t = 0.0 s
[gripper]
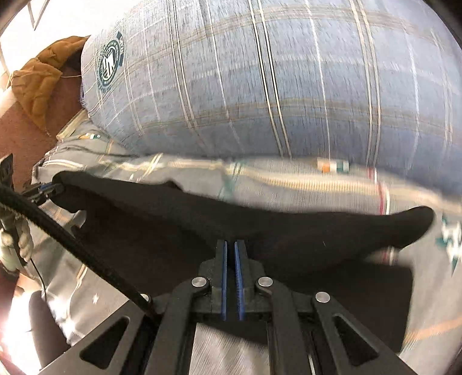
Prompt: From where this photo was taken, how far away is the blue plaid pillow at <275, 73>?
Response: 233 mm

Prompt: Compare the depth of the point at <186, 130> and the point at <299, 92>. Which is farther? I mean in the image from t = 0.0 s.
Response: The point at <186, 130>

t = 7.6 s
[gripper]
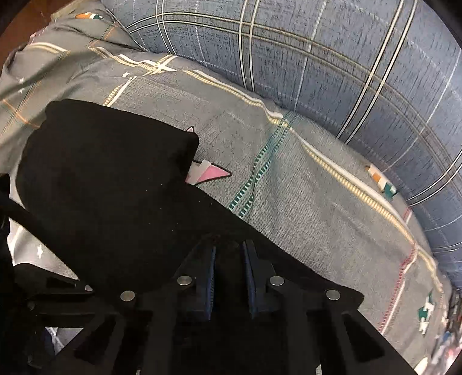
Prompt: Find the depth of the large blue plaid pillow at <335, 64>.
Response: 143 mm

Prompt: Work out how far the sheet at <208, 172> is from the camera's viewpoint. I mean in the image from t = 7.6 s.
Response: 163 mm

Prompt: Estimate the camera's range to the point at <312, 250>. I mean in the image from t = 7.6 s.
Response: 138 mm

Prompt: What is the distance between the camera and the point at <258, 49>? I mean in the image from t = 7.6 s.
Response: 180 mm

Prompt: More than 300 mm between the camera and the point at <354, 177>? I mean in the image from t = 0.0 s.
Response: No

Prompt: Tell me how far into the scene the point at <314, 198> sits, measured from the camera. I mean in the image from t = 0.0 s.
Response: 232 mm

